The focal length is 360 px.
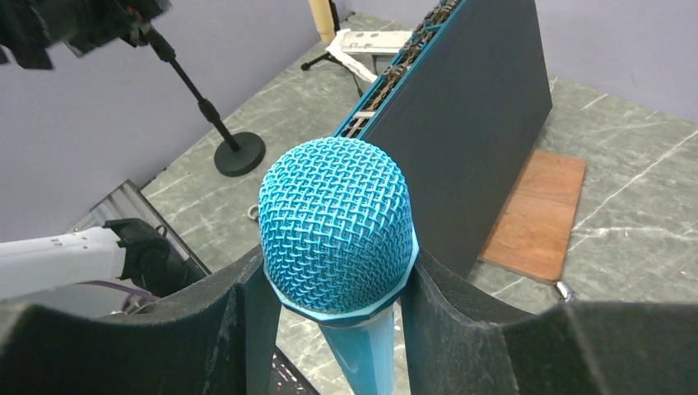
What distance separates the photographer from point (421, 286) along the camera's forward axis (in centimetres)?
8.9

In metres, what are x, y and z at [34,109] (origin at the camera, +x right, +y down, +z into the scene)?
(-0.539, -0.146, 0.592)

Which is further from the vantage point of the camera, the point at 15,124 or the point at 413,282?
the point at 15,124

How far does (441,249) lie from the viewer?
43.1 centimetres

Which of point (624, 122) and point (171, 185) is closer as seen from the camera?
point (624, 122)

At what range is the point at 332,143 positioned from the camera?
101 millimetres

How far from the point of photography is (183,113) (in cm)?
78.8

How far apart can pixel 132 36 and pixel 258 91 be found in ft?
1.546

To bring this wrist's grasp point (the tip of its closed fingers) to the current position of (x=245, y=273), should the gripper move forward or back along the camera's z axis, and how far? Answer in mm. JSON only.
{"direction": "back", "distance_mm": 51}

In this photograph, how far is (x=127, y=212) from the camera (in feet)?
2.362

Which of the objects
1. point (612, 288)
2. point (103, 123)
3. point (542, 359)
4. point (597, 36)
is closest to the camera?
point (542, 359)

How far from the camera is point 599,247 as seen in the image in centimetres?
50.9

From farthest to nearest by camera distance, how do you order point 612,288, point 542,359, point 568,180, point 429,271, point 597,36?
point 597,36
point 568,180
point 612,288
point 429,271
point 542,359

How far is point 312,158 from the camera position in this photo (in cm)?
9.8

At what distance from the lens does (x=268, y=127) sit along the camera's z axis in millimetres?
777

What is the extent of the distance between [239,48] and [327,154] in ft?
2.690

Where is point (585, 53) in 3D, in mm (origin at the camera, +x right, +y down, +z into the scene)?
(411, -255, 632)

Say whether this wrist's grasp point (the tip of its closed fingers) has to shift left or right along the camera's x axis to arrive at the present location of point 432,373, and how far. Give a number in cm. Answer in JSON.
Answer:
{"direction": "right", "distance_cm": 2.2}

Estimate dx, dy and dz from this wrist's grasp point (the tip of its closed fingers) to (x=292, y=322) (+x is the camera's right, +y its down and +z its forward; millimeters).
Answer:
(-89, 173, 389)

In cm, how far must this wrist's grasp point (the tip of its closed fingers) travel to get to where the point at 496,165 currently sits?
41.0

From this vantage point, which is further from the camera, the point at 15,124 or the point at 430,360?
the point at 15,124

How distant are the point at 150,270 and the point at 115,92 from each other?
371mm

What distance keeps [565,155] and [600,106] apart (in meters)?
0.137

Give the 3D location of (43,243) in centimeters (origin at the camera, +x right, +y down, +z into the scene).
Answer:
(-37.6, 5.7, 42.5)

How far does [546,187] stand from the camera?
562 millimetres

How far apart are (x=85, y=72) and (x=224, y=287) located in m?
0.728

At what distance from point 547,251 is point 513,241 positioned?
4.7 centimetres
